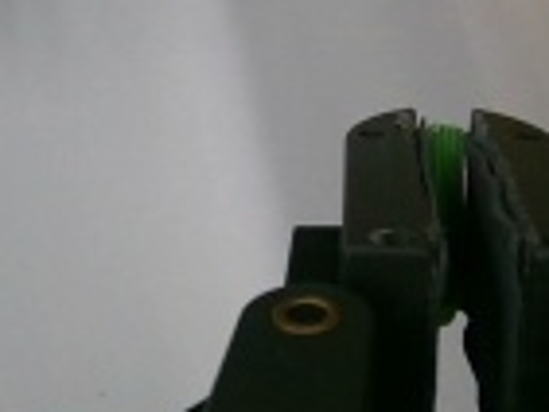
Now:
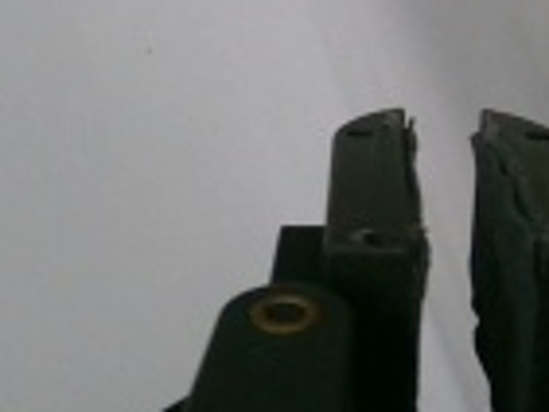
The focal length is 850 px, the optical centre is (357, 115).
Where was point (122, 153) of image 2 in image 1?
out of view
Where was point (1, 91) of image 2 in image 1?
out of view
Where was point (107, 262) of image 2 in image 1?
out of view
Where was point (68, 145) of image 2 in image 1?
out of view
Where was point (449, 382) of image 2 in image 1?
out of view
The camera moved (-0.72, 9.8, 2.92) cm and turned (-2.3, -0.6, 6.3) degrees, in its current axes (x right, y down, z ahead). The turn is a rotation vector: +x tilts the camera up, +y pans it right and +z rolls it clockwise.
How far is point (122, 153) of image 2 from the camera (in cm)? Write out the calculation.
In image 1: out of view, so can't triangulate
Depth by eye: about 22.4 cm
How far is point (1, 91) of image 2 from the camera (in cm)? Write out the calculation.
In image 1: out of view, so can't triangulate
Depth by eye: about 23.4 cm
